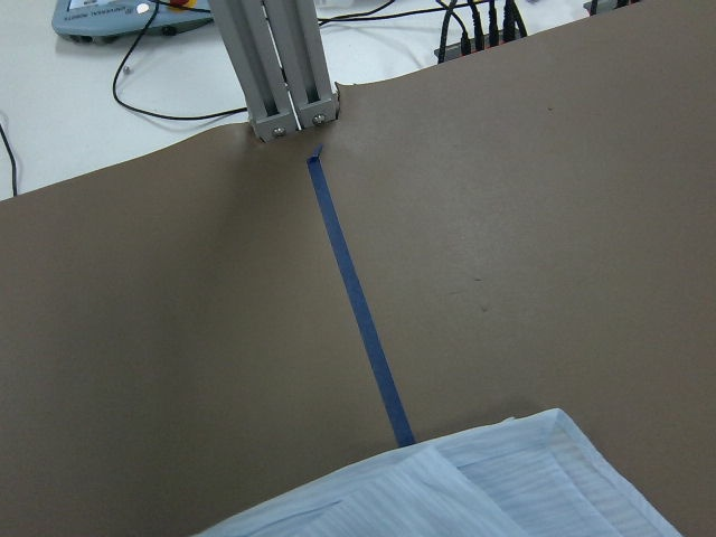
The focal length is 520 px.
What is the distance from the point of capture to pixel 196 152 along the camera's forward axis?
0.410m

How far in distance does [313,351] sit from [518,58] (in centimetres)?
29.1

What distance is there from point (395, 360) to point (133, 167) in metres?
0.261

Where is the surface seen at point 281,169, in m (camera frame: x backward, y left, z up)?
(-0.394, 0.059, 0.074)

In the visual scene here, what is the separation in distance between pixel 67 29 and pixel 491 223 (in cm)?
59.0

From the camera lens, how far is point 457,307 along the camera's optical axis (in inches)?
13.04

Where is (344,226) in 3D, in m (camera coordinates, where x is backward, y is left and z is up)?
(-0.368, 0.011, 0.029)

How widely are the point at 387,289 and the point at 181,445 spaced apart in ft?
0.520

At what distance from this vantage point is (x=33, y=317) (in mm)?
360

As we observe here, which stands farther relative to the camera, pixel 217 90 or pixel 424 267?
pixel 217 90

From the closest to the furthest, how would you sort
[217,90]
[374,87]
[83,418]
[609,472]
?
1. [609,472]
2. [83,418]
3. [374,87]
4. [217,90]

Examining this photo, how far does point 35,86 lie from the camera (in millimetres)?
633

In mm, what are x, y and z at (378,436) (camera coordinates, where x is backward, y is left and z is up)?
(-299, -11, -98)

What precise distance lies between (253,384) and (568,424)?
7.32 inches

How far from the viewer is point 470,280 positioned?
13.35 inches

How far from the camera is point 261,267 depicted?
0.359m

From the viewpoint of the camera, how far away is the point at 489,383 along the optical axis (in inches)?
12.08

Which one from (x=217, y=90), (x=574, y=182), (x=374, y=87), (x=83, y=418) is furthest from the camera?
(x=217, y=90)

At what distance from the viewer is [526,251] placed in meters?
0.345

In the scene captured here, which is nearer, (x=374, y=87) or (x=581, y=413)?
(x=581, y=413)

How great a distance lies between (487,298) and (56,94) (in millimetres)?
580

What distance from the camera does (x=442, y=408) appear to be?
30.3cm

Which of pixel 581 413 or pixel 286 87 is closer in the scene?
pixel 581 413
